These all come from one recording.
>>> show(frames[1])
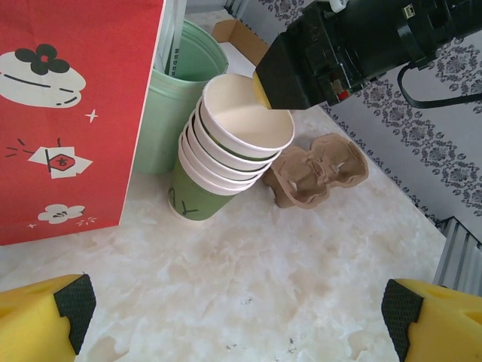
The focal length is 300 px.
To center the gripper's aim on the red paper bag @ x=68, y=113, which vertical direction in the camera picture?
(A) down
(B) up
(B) up
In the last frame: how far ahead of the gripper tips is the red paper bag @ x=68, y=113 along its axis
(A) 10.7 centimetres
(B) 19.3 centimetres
(A) 10.7 centimetres
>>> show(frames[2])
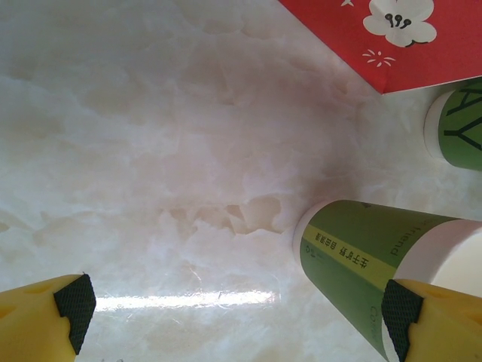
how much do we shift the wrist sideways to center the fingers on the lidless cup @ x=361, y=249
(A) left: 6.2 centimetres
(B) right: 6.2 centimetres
(B) right: 6.2 centimetres
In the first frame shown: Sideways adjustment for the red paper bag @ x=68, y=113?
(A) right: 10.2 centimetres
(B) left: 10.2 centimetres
(B) left: 10.2 centimetres
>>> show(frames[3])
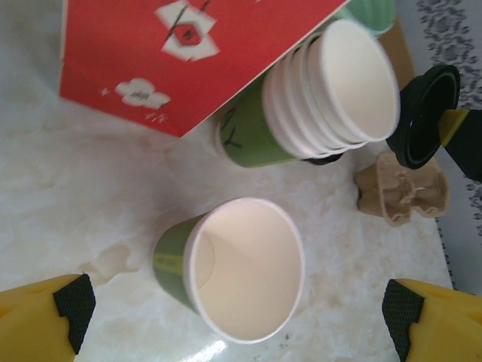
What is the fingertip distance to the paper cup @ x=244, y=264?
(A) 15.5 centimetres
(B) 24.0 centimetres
(A) 15.5 centimetres
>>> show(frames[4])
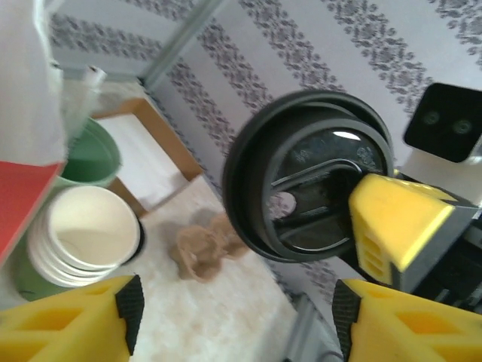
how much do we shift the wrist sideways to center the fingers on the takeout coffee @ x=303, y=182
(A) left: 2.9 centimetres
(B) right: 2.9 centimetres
(B) right: 2.9 centimetres
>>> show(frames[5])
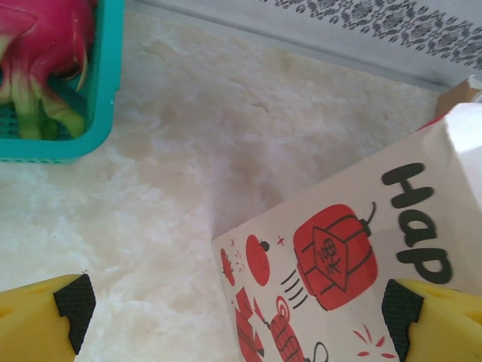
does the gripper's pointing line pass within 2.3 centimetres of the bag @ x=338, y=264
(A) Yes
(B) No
(B) No
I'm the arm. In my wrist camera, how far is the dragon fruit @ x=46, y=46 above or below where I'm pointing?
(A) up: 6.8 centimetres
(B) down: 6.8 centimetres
(A) up: 6.8 centimetres
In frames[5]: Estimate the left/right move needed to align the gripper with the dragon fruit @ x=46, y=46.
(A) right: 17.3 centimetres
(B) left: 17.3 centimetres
(B) left: 17.3 centimetres
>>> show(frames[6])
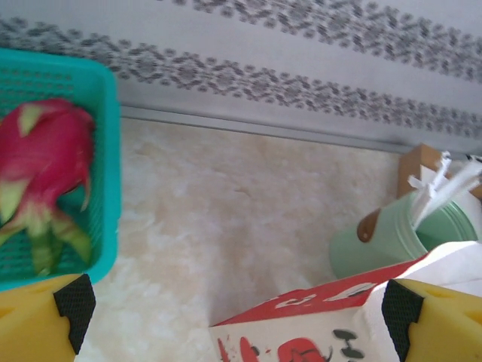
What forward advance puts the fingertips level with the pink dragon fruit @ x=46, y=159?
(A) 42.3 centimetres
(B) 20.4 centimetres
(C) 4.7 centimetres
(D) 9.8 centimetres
(B) 20.4 centimetres
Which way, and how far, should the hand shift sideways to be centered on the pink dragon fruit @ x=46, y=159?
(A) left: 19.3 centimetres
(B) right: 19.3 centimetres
(A) left: 19.3 centimetres
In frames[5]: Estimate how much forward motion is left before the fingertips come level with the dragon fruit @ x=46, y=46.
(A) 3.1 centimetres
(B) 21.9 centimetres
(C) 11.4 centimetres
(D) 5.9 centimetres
(B) 21.9 centimetres
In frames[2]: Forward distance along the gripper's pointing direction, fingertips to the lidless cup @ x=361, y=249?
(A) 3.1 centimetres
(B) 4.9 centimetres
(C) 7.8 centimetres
(B) 4.9 centimetres
